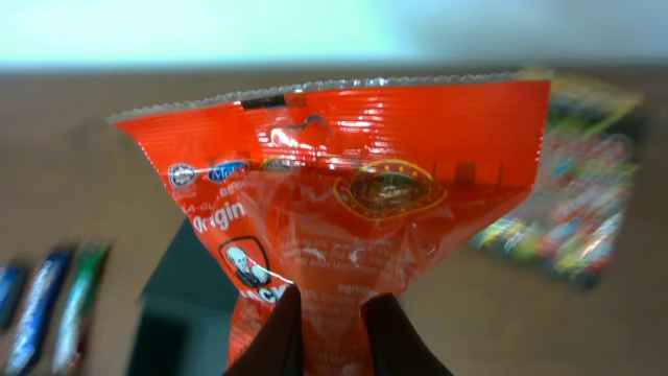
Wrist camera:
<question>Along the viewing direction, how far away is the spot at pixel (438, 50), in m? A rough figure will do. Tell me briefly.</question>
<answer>Roughly 0.39 m from the viewpoint.</answer>
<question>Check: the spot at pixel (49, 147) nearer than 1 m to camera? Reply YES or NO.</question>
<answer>YES</answer>
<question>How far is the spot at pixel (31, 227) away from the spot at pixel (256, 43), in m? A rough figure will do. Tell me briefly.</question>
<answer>Around 0.39 m.</answer>
